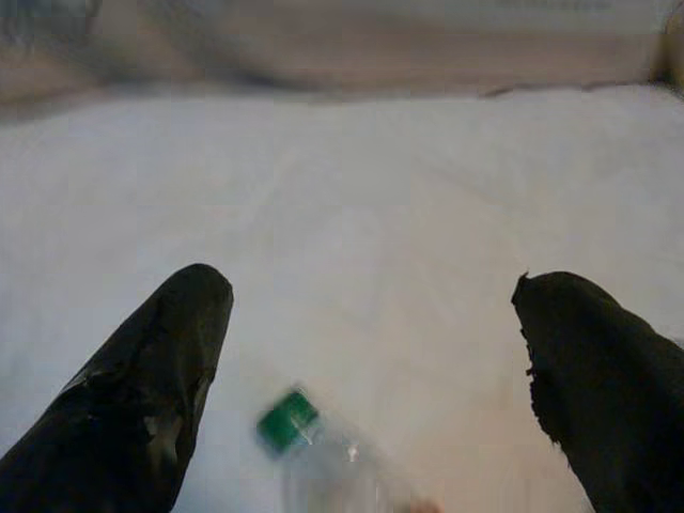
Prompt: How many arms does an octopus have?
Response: An octopus has eight arms.

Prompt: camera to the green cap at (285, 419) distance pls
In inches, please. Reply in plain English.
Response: The green cap at (285, 419) sits about 9.3 inches away.

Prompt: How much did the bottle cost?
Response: I can't tell the bottle's price from the photo.

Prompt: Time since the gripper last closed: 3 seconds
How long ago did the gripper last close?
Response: 3 seconds ago

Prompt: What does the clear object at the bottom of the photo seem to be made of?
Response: Clear plastic

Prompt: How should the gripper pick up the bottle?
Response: Close the jaws gently around its body so that it isn't crushed.

